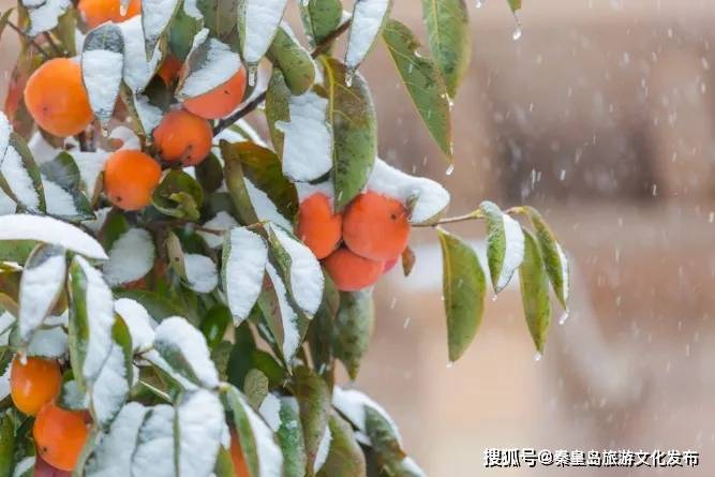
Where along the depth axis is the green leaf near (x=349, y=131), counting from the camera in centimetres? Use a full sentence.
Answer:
Along the camera's viewing axis, the green leaf near (x=349, y=131) is 112.2 cm out.
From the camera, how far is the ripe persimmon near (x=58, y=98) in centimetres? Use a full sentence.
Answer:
The picture puts the ripe persimmon near (x=58, y=98) at a depth of 114.0 cm.
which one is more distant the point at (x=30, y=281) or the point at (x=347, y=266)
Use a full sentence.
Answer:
Looking at the point at (x=30, y=281) and the point at (x=347, y=266), the one further back is the point at (x=347, y=266).
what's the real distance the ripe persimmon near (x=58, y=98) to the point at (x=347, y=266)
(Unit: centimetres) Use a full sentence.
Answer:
The straight-line distance between the ripe persimmon near (x=58, y=98) and the point at (x=347, y=266) is 23.9 cm.
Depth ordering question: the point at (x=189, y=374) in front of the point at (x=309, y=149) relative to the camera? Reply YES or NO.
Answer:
YES.
